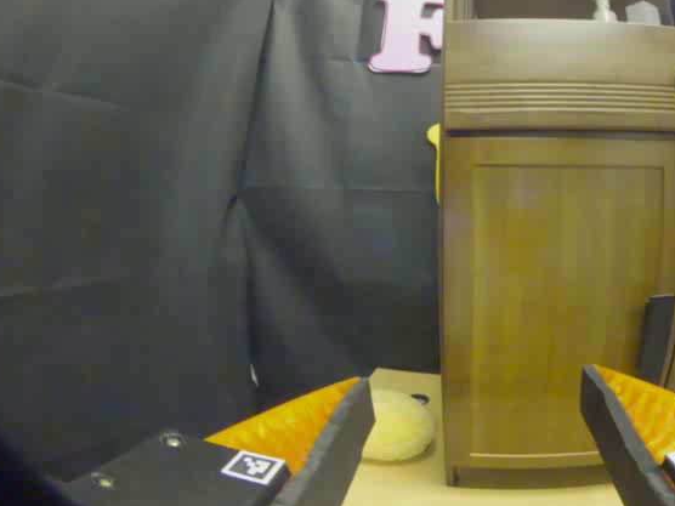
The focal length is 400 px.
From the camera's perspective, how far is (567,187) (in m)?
0.40

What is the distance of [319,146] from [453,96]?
731mm

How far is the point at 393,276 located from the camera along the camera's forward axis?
3.639 ft

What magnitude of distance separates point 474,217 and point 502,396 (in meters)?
0.29

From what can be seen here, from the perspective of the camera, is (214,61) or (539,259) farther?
(214,61)

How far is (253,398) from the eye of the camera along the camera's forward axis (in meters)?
1.07

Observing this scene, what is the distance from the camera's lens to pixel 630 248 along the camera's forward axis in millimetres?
384

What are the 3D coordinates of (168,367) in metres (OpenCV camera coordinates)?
(-0.429, 0.321, 0.846)

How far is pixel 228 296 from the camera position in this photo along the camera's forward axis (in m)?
1.04

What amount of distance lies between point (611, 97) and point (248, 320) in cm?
115.3

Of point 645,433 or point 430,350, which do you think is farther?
point 430,350

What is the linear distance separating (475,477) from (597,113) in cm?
66.4

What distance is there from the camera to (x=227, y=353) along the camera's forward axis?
1.02 m

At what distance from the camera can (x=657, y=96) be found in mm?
326

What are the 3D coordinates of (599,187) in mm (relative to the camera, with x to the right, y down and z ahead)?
(316, -83, 388)

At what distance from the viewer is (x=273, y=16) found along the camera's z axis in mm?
1105

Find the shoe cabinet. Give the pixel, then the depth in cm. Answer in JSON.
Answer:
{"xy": [567, 277], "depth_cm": 42.4}

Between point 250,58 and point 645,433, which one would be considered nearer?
point 645,433
